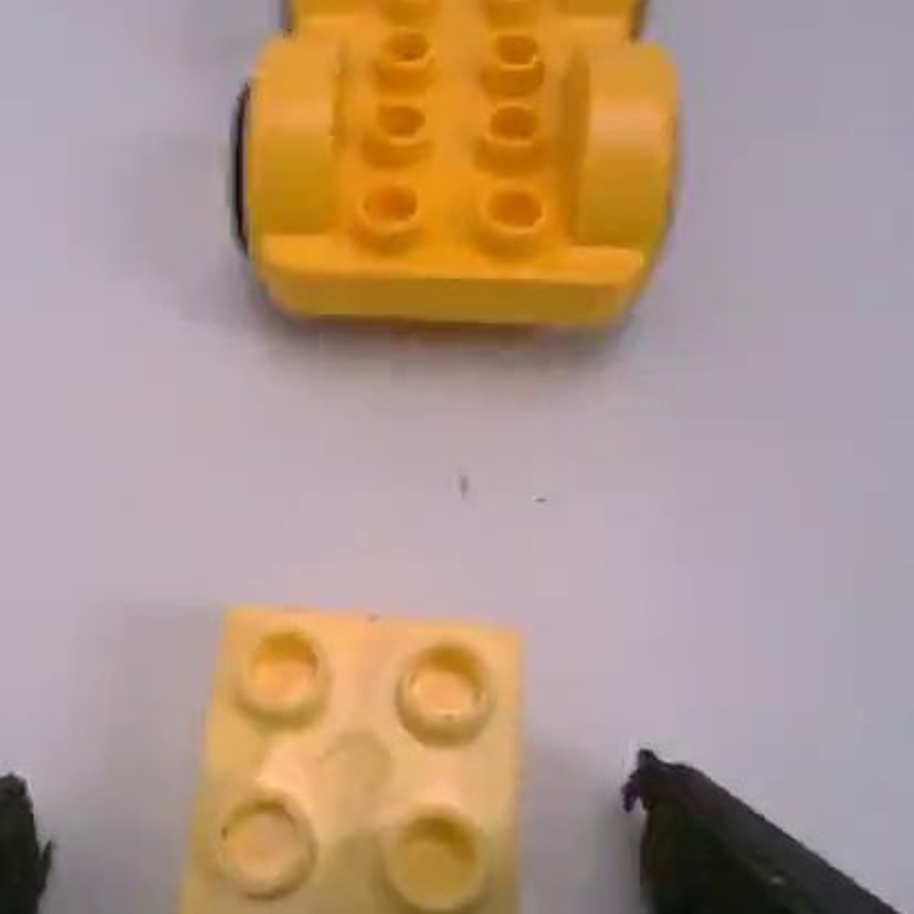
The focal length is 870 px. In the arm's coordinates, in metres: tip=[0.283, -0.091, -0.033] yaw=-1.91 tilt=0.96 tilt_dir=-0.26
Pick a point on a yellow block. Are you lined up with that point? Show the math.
Yellow block: pixel (351, 861)
Spot straight below the gripper: (342, 817)
Error right in the image ≈ 0.002 m
Error up in the image ≈ -0.006 m
Image right, in the arm's axes = (cos(yaw), sin(yaw)) = (cos(-1.91), sin(-1.91)) = (-0.333, -0.943)
Image up, in the arm's axes = (-sin(yaw), cos(yaw)) = (0.943, -0.333)
Move = error right · image right + error up · image up = 0.002 · (-0.333, -0.943) + (-0.006) · (0.943, -0.333) = (-0.006, 0.000) m
New position = tip + move = (0.283, -0.091) + (-0.006, 0.000) = (0.277, -0.091) m
Length of the move = √((-0.006)² + 0.000²) = 0.006 m
Lined up (within 0.02 m)? 0.006 < 0.02, so yes
